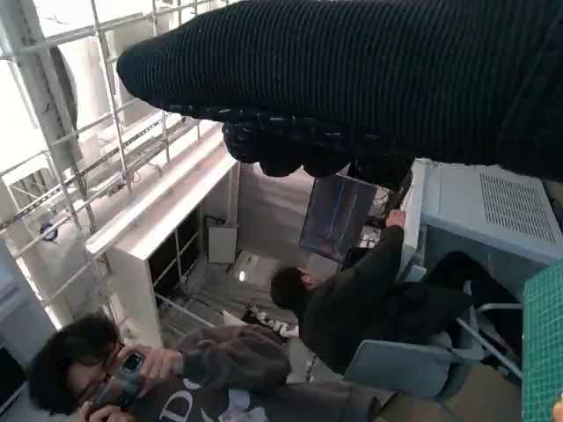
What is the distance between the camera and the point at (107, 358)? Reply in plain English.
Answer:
Roughly 728 mm from the viewpoint.
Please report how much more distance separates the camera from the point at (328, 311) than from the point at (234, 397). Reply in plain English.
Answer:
Around 368 mm deeper.
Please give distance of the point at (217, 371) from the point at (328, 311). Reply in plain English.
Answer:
approx 468 mm
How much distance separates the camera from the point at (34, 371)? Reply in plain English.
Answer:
The depth is 691 mm.
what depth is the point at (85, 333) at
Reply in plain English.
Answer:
It's roughly 726 mm from the lens.
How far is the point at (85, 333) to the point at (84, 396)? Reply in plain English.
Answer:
Best guess: 119 mm.
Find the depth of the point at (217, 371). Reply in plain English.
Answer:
Approximately 717 mm.
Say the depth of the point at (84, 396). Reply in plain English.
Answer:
Looks like 701 mm.
